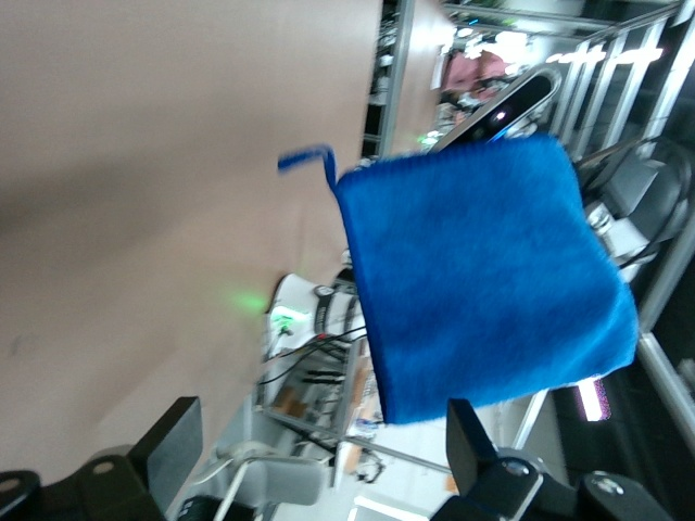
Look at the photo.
| Euclidean pixel (493, 266)–the towel at pixel (483, 284) (cm) | 1.2 |
| Euclidean pixel (297, 48)–pixel (618, 342) (cm) | 86.4 |
| Euclidean pixel (87, 52)–pixel (166, 178) (cm) | 18.3 |
| Euclidean pixel (36, 482)–pixel (409, 262) (cm) | 17.0 |
| the towel at pixel (483, 284) z-depth (cm) | 21.4 |
| lens-to-pixel (36, 482) distance (cm) | 10.2 |
